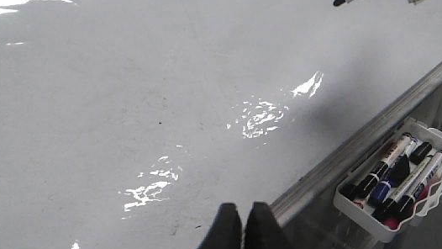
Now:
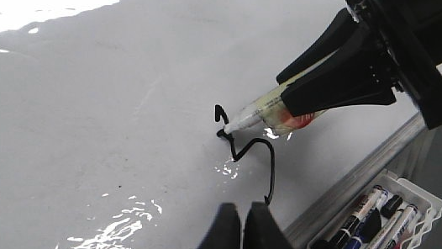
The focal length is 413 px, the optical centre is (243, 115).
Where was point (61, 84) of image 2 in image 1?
[101, 27]
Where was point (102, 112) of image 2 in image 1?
[139, 54]
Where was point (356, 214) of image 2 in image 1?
[385, 159]
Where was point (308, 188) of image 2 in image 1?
[338, 129]
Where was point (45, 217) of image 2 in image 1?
[95, 149]
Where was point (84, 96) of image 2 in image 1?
[122, 38]
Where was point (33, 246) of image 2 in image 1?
[86, 174]
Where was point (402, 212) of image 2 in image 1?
[431, 158]
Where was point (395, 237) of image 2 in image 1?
[424, 181]
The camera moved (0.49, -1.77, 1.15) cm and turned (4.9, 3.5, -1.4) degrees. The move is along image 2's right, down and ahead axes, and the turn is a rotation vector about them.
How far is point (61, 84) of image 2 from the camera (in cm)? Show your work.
Same point in image 1: (101, 27)
Lens distortion: small
Corrected for the turn = (101, 27) rotated by (-4.9, -3.5, 1.4) degrees = (76, 58)
Shift in y = 58 − 84 = -26 px
Pixels from centre = 58 − 115 = -57 px
Depth = (focal length × move down − pixels from centre × move ahead) / shift = (413 × (-1.77) − (-57) × 1.15) / (-26) = (-731.01 − (-65.55)) / (-26) = -665.46 / (-26) = 25.6 cm
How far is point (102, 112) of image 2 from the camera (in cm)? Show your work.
Same point in image 1: (139, 54)
Lens distortion: small
Corrected for the turn = (139, 54) rotated by (-4.9, -3.5, 1.4) degrees = (114, 86)
Shift in y = 86 − 112 = -26 px
Pixels from centre = 86 − 115 = -29 px
Depth = (focal length × move down − pixels from centre × move ahead) / shift = (413 × (-1.77) − (-29) × 1.15) / (-26) = (-731.01 − (-33.35)) / (-26) = -697.66 / (-26) = 26.8 cm
